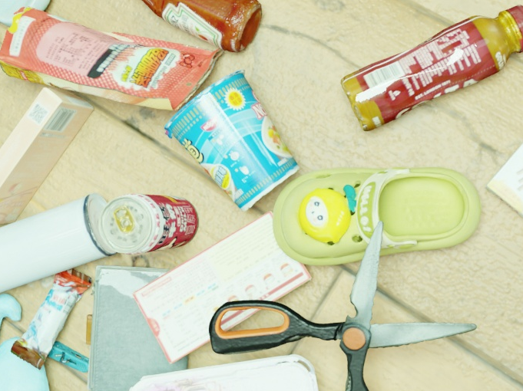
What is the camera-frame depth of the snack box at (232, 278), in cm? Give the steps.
Edges: (160, 347), (301, 263)
True size across the line of sight ≈ 15.8 cm
Apparent size = sqrt((301 - 160)^2 + (347 - 263)^2) = 164 px
Focal length ≈ 700 px
Distance from the camera = focal length * true size / apparent size = 700 * 15.8 / 164 = 67.4 cm
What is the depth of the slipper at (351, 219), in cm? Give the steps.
Edges: (272, 222), (480, 203)
True size across the line of sight ≈ 18.8 cm
Apparent size = sqrt((480 - 272)^2 + (222 - 203)^2) = 209 px
Distance from the camera = focal length * true size / apparent size = 700 * 18.8 / 209 = 63.0 cm
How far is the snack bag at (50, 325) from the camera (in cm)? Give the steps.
Edges: (78, 271), (24, 361)
True size across the line of sight ≈ 10.7 cm
Apparent size = sqrt((78 - 24)^2 + (361 - 271)^2) = 105 px
Distance from the camera = focal length * true size / apparent size = 700 * 10.7 / 105 = 71.3 cm
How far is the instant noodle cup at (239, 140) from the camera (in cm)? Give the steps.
Edges: (197, 94), (272, 189)
True size across the line of sight ≈ 11.6 cm
Apparent size = sqrt((272 - 197)^2 + (189 - 94)^2) = 121 px
Distance from the camera = focal length * true size / apparent size = 700 * 11.6 / 121 = 67.1 cm
